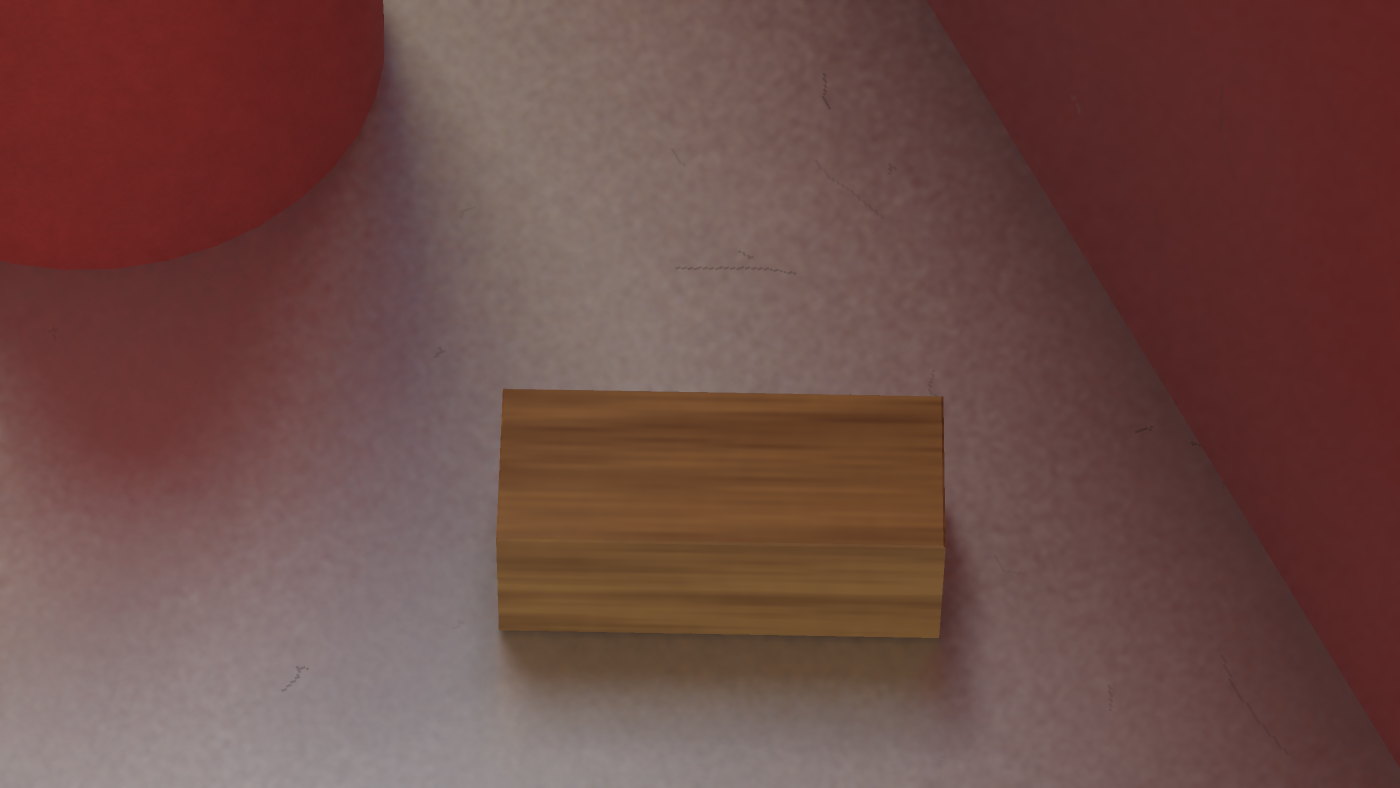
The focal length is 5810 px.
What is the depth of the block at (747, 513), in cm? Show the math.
Actual size ≈ 6.0 cm
Edge pixels: (498, 509), (944, 517)
Apparent size = √((944 - 498)² + (517 - 509)²) = 446 px
Distance from the camera = focal length · actual size / apparent size = 5810 · 6.0 / 446 = 78.2 cm
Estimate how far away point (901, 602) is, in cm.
79.5
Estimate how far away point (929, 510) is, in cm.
78.9
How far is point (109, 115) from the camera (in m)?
0.81
